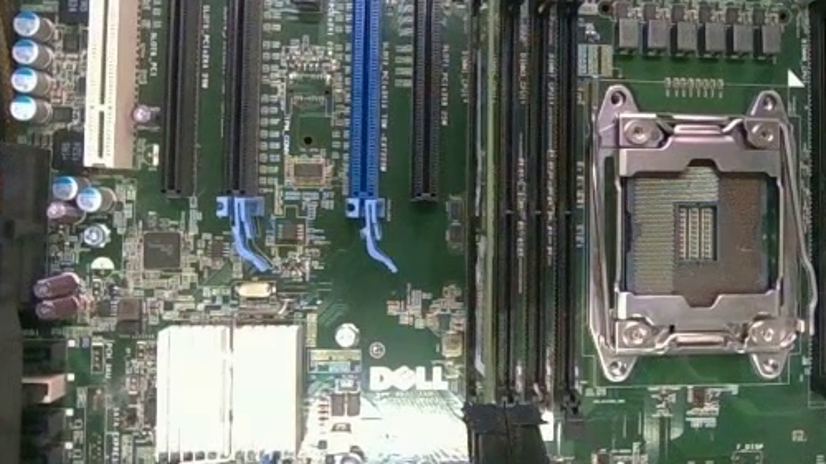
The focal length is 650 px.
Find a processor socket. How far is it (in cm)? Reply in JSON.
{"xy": [696, 222], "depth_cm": 23.1}
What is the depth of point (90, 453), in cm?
21.5
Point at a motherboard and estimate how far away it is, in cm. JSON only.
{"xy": [428, 123], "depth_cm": 22.6}
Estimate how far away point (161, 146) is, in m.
0.212
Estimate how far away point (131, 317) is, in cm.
21.6
